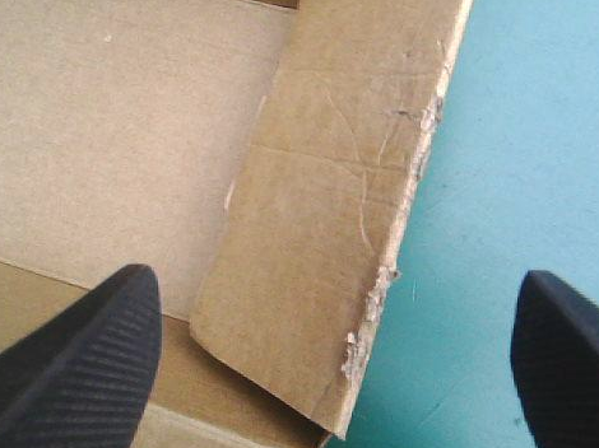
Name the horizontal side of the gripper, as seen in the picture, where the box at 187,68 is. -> left
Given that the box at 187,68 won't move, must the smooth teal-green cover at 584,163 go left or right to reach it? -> left
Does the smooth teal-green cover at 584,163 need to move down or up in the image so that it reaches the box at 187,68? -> up
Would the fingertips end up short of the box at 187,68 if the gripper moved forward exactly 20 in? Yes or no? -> no
